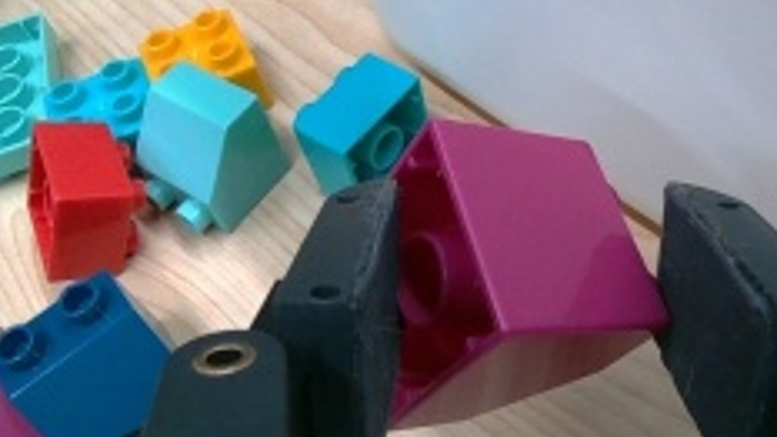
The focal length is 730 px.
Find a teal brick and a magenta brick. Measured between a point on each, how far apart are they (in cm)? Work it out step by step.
Teal brick: pixel (361, 121), depth ≈ 18.8 cm
Magenta brick: pixel (518, 258), depth ≈ 9.2 cm
Gap across the image ≈ 4.5 cm
Depth gap = 18.8 - 9.2 = 9.6 cm
Total distance = sqrt(gap across the image^2 + depth gap^2) = sqrt(4.5^2 + 9.6^2) = 10.6 cm
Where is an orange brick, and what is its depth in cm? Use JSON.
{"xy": [205, 48], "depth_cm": 22.7}
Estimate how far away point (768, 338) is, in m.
0.073
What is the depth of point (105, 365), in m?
0.164
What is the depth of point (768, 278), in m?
0.077
